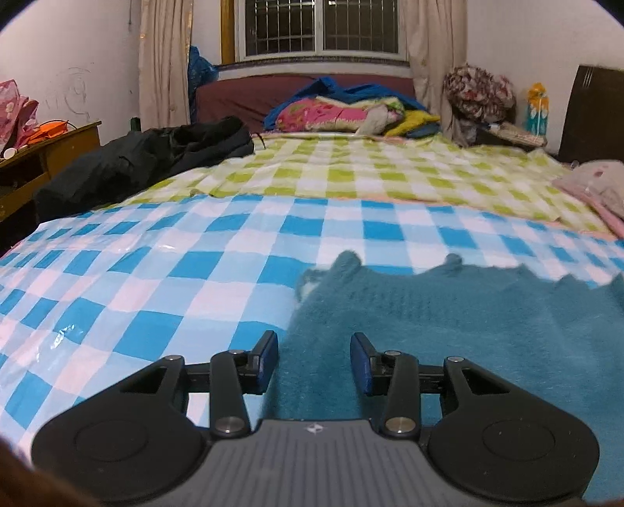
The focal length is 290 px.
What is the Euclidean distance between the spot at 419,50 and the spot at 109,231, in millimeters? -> About 2028 mm.
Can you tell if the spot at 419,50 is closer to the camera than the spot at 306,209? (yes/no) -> No.
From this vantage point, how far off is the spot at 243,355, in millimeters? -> About 103 mm.
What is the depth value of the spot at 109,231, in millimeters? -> It's 415 mm away.
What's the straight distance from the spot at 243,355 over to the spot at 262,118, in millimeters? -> That's roughly 2014 mm.
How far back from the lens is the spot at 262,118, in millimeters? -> The spot at 262,118 sits about 1774 mm away.
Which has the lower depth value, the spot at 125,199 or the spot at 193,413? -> The spot at 193,413.
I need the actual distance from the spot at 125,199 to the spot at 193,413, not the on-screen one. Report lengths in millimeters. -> ~597 mm
